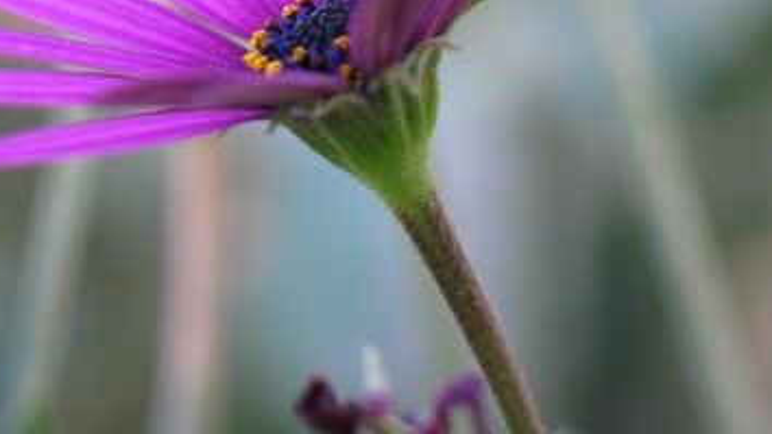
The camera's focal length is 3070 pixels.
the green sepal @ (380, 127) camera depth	18.4 centimetres.
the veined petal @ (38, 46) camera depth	18.6 centimetres.
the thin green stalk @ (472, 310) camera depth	17.7 centimetres.
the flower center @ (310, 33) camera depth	21.0 centimetres.
